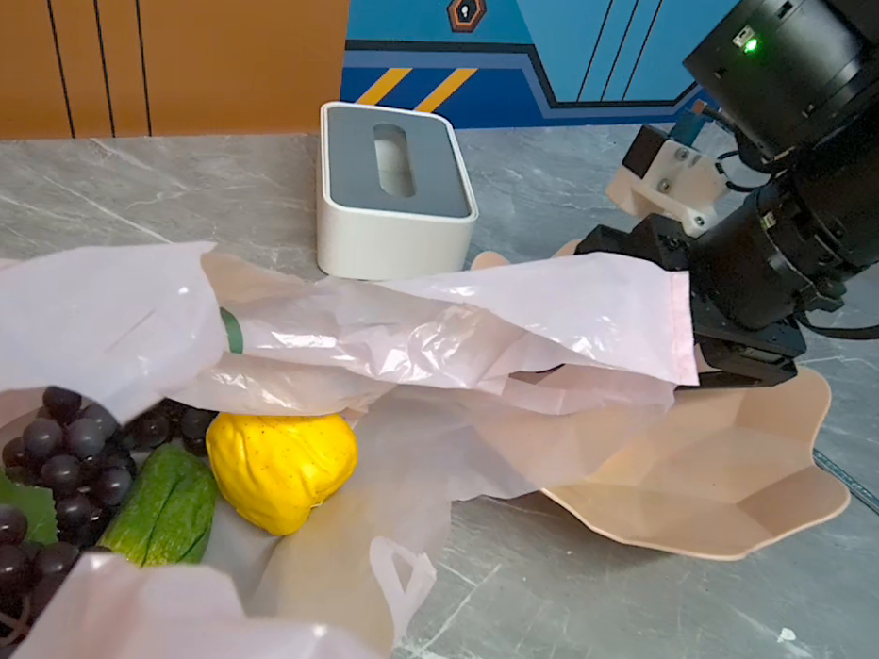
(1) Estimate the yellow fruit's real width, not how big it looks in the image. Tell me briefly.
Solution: Edge to edge, the yellow fruit spans 0.067 m.
